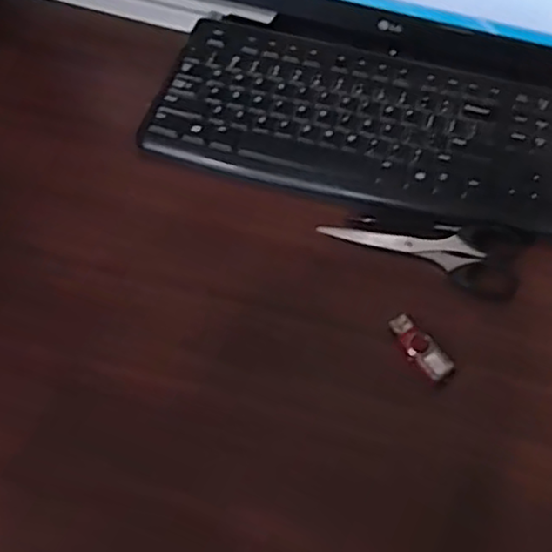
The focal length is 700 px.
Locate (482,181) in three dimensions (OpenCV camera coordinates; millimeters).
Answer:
(169, -77, 547)

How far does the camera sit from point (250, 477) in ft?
1.514

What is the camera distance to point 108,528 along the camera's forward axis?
0.456 meters

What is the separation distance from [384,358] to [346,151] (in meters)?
0.178

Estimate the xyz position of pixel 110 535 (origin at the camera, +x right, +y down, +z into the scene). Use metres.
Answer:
(-0.087, 0.140, 0.454)

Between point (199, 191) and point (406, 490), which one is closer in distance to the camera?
point (406, 490)

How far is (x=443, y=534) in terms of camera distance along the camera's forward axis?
43.4 centimetres

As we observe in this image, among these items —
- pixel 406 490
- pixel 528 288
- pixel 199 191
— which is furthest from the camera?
pixel 199 191

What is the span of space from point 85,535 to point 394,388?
19.5 cm

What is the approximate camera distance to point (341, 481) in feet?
1.494

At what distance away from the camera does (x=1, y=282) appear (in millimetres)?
543

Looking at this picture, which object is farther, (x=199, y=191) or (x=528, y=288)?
(x=199, y=191)

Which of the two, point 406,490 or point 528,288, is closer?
point 406,490

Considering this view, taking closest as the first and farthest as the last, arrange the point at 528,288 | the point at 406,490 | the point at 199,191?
the point at 406,490
the point at 528,288
the point at 199,191

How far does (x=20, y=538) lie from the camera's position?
1.495 feet

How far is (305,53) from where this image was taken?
2.036ft

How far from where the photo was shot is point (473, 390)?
18.71 inches

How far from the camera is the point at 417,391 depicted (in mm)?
478

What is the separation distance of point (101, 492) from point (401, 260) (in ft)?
0.800

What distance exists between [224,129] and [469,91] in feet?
0.716

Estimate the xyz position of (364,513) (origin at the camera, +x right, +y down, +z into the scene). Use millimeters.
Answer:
(57, 136, 445)

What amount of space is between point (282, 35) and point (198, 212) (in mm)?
193

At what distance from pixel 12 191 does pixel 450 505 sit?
399mm
